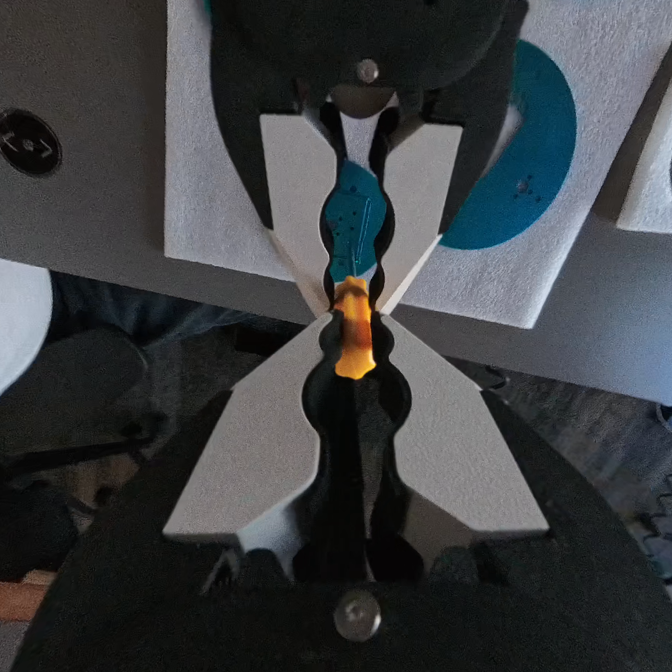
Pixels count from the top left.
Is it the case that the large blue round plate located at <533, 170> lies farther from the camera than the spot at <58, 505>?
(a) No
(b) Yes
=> (a)
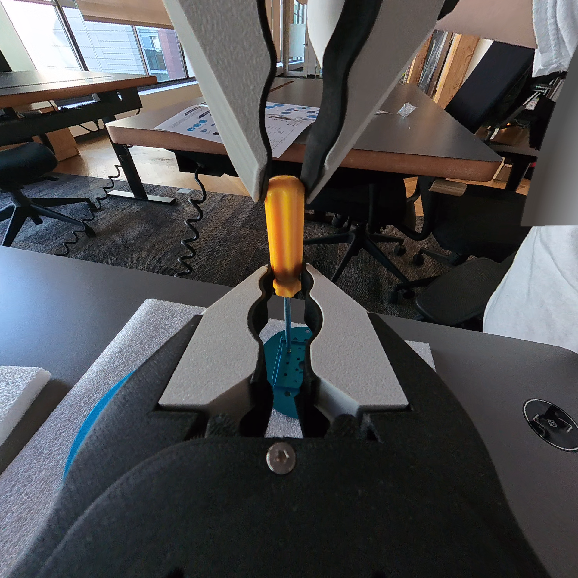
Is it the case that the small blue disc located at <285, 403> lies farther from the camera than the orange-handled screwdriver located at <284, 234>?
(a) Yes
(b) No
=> (a)
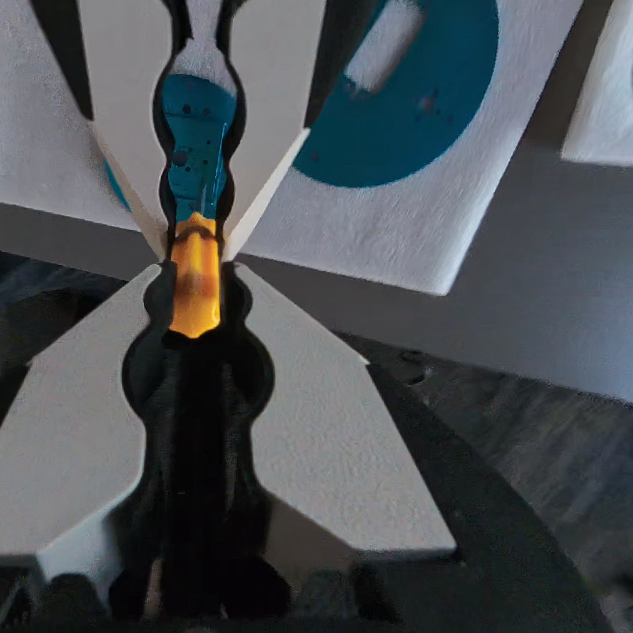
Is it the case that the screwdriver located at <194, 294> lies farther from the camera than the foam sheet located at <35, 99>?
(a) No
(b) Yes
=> (a)
